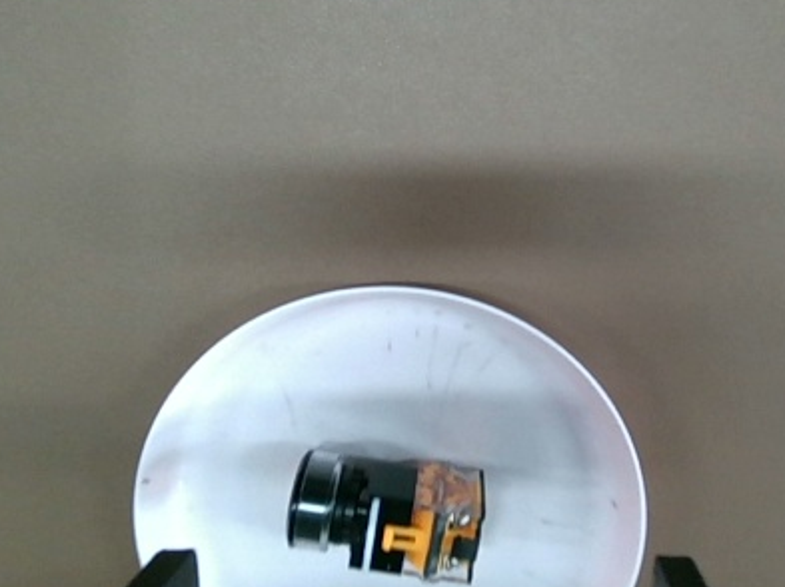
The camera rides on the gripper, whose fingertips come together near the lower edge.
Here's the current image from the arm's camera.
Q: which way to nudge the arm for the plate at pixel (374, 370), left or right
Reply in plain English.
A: It's left for the plate.
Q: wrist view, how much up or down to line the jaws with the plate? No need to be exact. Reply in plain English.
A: Approximately 2 cm up.
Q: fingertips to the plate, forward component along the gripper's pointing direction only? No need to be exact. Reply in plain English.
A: It's 12 cm.
